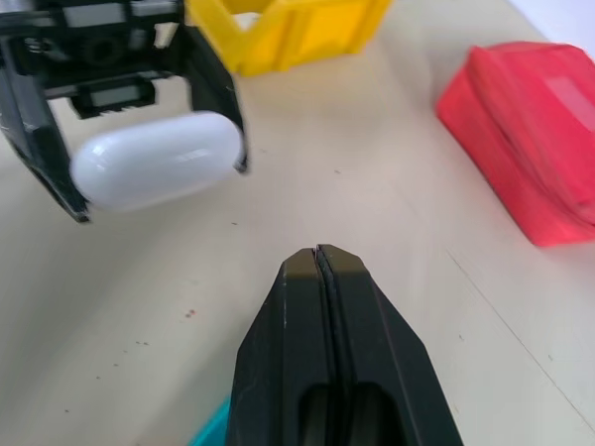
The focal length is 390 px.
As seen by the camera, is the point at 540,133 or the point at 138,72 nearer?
the point at 138,72

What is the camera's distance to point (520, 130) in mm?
361

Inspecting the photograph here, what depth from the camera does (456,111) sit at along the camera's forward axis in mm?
388

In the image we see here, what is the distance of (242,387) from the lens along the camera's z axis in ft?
0.20

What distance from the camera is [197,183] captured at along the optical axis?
0.460 feet

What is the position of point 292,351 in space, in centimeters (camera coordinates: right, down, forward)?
(-0.1, 2.0, 5.9)

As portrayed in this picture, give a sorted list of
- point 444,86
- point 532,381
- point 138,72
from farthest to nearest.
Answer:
point 444,86 → point 532,381 → point 138,72

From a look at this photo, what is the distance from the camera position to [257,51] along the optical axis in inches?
12.74

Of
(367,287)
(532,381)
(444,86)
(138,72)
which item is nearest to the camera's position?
(367,287)

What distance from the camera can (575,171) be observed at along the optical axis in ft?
1.11

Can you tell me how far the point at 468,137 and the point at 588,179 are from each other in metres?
0.11

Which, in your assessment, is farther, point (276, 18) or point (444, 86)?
point (444, 86)

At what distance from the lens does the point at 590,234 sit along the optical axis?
33.1cm

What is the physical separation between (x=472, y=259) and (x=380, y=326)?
302 mm

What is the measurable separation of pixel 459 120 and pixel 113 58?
1.068ft

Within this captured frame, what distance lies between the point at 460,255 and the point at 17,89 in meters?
0.32

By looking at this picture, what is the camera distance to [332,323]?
0.219 feet

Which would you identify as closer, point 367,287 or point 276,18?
point 367,287

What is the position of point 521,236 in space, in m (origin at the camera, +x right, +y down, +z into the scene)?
(0.208, 0.012, 0.361)

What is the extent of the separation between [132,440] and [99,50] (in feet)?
0.62

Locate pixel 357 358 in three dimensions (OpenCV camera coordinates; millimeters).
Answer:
(9, 21, 59)

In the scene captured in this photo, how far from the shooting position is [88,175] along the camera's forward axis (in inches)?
4.58

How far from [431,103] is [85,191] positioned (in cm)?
37.9
